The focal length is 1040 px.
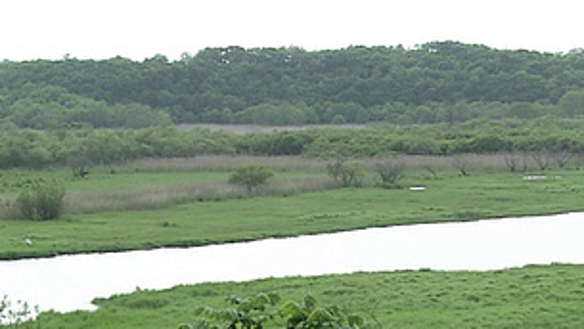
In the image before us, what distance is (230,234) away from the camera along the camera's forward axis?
54.9 metres

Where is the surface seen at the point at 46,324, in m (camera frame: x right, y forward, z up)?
(-7.70, 32.73, -5.03)

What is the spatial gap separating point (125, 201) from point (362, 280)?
2906cm

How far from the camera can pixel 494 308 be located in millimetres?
34075

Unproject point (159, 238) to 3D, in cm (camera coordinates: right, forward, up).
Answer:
(-675, 5338, -378)

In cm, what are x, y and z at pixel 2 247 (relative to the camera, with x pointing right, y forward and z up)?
(-1353, 4912, -392)

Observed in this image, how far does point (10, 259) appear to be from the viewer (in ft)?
157

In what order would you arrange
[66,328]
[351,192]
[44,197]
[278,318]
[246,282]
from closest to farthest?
[278,318] → [66,328] → [246,282] → [44,197] → [351,192]

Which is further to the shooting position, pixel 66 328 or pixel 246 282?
pixel 246 282

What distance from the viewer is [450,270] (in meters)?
42.6

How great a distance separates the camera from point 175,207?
66.3m

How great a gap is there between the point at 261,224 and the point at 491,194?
22.4 m

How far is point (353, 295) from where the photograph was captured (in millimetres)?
36746

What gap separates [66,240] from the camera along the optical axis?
5203 centimetres

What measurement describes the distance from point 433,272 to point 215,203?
2891cm

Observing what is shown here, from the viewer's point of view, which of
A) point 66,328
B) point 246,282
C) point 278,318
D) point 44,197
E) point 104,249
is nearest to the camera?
point 278,318

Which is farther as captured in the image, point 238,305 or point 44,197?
point 44,197

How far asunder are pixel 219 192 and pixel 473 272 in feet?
108

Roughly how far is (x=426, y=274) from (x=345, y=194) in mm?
32700

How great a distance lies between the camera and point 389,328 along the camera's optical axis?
1150 inches

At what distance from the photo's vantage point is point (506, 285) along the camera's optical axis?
3837 centimetres

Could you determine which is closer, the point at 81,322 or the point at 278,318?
the point at 278,318

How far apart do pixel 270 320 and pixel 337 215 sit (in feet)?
183
